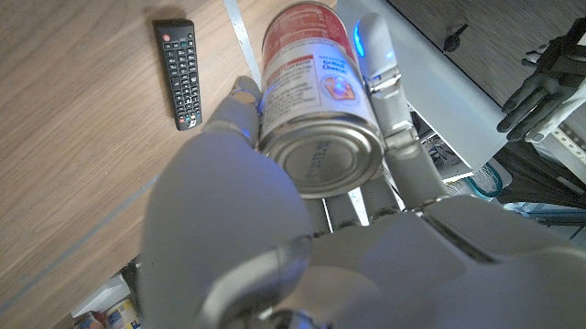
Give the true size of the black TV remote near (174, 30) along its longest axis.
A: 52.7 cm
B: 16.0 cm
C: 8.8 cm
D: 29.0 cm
B
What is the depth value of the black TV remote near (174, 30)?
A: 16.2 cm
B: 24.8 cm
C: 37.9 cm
B
